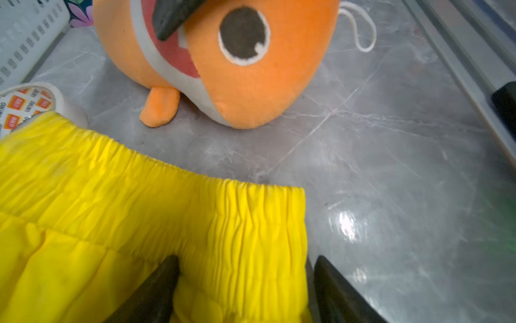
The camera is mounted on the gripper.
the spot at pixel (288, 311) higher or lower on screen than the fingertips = Lower
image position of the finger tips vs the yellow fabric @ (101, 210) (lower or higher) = Lower
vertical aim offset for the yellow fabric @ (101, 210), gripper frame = Up by 2.4 cm
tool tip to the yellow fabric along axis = 1.5 cm
